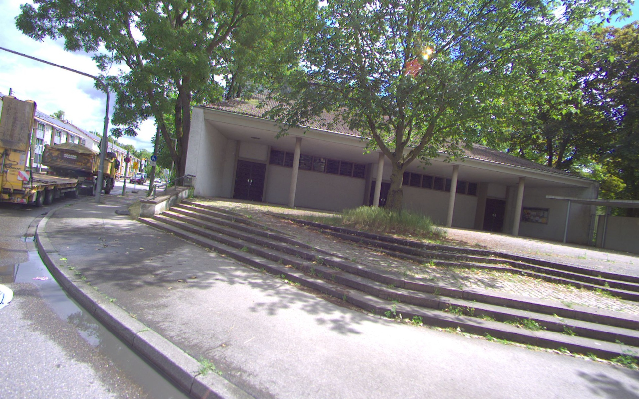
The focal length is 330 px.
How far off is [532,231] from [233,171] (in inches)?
848

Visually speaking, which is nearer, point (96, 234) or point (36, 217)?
point (96, 234)

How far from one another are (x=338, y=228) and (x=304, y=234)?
4.22ft

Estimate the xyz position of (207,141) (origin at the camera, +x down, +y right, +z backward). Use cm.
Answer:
(-324, -567, -1642)

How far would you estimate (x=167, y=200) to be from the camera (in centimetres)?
1223

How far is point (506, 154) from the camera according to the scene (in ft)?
85.0

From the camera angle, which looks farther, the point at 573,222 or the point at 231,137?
the point at 573,222

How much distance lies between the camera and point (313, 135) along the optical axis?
16.6 m

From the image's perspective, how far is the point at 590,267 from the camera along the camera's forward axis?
7379 millimetres

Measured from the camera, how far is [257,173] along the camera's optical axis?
20944mm

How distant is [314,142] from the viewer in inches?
690

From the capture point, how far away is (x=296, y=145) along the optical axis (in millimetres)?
19244

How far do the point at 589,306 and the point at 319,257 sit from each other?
431cm

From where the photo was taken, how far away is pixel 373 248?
25.3 feet

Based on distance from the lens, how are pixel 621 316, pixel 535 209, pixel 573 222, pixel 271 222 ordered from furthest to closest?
pixel 535 209, pixel 573 222, pixel 271 222, pixel 621 316

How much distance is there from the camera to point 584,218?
68.6ft

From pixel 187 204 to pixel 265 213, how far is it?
11.3ft

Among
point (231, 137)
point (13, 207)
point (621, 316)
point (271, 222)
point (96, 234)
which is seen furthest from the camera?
point (231, 137)

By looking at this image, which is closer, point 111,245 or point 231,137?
point 111,245

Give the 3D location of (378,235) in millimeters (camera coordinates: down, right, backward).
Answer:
(680, 1509, -8587)

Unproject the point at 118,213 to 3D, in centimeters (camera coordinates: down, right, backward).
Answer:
(20, -741, -1206)

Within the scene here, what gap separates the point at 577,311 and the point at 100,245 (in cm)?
834

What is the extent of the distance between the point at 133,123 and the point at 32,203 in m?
5.02
